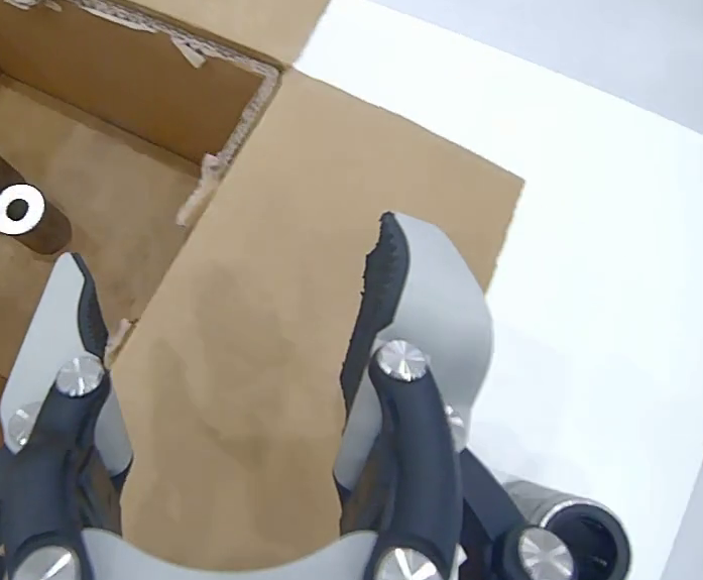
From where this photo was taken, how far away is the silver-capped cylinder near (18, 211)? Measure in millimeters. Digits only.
296

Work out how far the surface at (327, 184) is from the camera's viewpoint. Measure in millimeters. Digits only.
209

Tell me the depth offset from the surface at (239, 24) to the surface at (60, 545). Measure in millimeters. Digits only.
-164

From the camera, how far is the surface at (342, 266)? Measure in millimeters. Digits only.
201

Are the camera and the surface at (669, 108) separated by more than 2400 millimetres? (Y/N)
N

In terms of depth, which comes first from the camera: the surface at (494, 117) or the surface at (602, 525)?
surface at (602, 525)

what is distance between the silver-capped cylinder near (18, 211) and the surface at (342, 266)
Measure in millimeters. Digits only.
254

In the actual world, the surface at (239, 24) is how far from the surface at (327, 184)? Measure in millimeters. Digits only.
96

